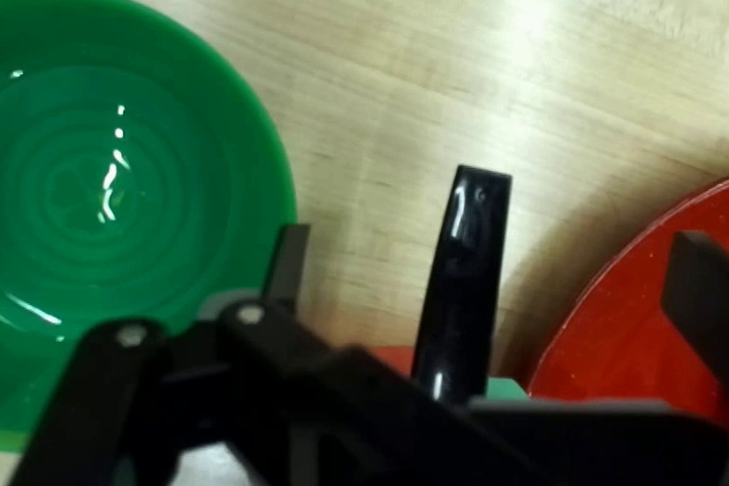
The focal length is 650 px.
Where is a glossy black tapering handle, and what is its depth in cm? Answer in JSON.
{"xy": [460, 305], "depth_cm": 17.1}
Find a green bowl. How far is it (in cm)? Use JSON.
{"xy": [51, 183], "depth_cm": 20.1}
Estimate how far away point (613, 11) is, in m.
0.243
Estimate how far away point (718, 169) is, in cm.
26.3
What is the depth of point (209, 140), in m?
0.203
